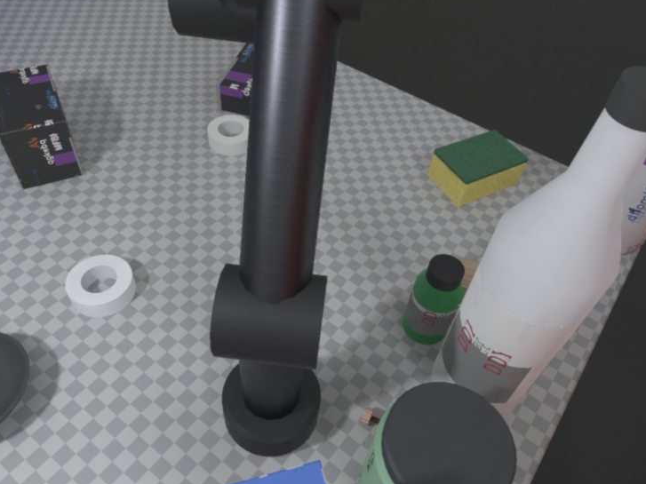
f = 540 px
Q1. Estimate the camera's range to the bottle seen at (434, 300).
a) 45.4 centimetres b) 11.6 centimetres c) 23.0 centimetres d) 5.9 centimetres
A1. a)

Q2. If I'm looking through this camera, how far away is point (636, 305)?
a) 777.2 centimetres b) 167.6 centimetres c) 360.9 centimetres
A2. b)

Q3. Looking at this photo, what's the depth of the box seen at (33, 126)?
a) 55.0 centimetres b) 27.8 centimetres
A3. a)

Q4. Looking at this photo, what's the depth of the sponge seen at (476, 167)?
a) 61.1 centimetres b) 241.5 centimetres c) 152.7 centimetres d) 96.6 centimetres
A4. a)

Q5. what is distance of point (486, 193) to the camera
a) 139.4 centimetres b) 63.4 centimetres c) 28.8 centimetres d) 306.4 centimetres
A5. b)

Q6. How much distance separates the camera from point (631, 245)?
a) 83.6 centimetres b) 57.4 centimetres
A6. b)

